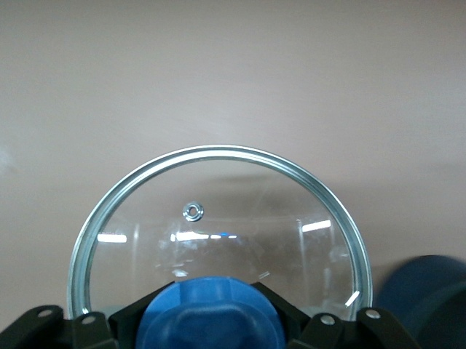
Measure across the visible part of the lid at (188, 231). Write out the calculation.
Real size ≈ 17.9 cm
Edge pixels: (81, 231), (358, 233)
Size in the image = √((358 − 81)² + (233 − 231)²) = 277 px
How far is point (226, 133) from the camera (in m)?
0.34
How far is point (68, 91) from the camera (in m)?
0.34
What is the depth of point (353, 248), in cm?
18.6
